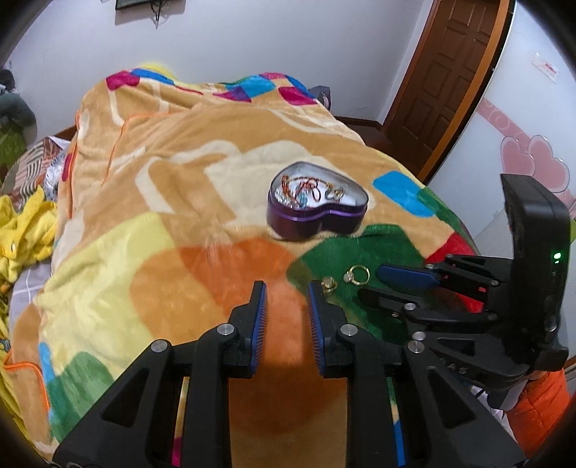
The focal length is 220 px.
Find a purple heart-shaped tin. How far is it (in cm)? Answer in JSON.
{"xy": [319, 189], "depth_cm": 23.3}
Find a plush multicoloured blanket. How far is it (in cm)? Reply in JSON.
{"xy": [165, 236], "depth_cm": 14.5}
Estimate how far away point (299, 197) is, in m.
0.22
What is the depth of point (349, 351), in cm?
6.9
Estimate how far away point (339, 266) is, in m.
0.19
